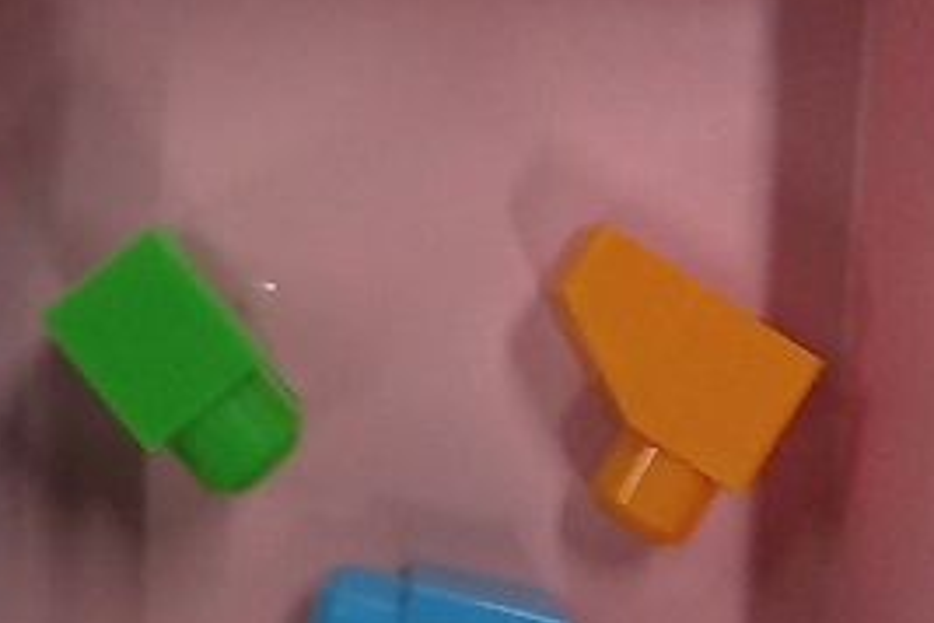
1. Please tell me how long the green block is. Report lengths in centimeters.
5.9
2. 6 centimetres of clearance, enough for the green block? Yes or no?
Yes.
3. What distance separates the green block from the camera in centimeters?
36.4
